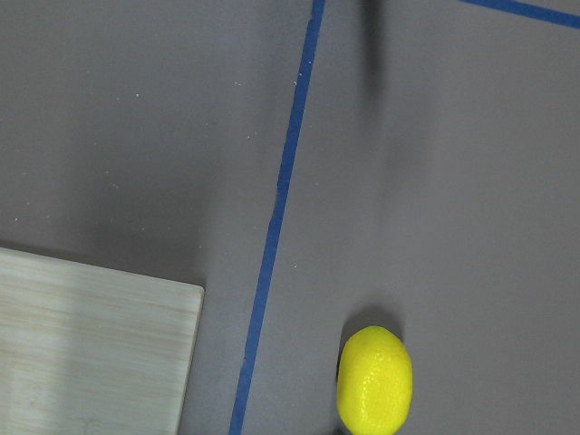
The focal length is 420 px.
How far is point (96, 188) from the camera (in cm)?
32.7
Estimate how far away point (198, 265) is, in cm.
33.3
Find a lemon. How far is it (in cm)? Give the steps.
Pixel: (375, 371)
Opposite edges: (337, 380), (411, 380)
Size in pixels = 411 − 337 = 74 px
Real size ≈ 5.4 cm
Distance = focal length × real size / size in pixels = 420 × 5.4 / 74 = 30.6 cm
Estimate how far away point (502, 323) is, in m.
0.345
